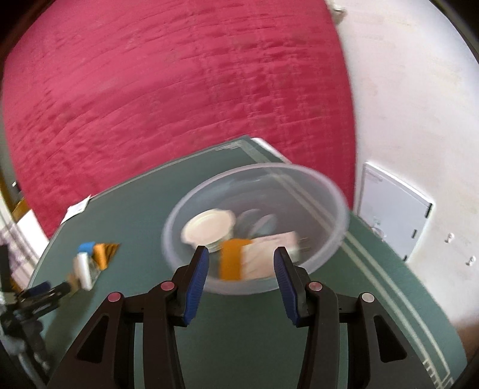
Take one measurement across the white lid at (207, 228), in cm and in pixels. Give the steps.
Physical size ≈ 7.2 cm
Edge pixels: (181, 239), (235, 217)
Size in the image = √((235 − 181)² + (239 − 217)²) = 58 px
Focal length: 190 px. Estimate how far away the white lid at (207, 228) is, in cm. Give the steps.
Distance = focal length × physical size ÷ size in the image = 190 × 7.2 ÷ 58 = 23.6 cm
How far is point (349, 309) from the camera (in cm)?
6.1
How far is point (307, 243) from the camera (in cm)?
19.3
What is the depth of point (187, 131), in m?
0.56
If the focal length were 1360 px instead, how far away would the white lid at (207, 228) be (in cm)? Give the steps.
Distance = focal length × physical size ÷ size in the image = 1360 × 7.2 ÷ 58 = 168.8 cm
